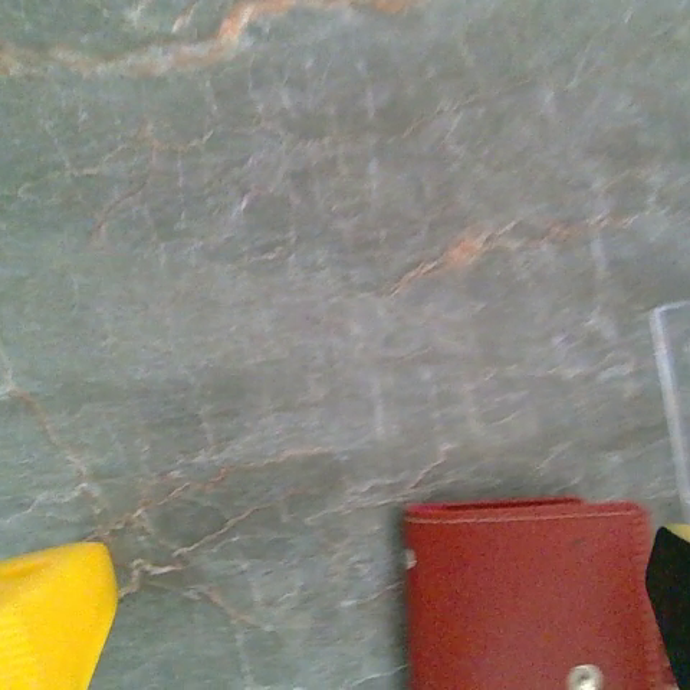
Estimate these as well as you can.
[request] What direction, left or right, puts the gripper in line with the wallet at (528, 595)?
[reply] right
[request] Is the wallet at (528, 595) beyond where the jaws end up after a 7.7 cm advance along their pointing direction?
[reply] no
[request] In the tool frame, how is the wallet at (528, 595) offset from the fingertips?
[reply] 4.6 cm to the right, then 7.4 cm down, then 5.5 cm forward
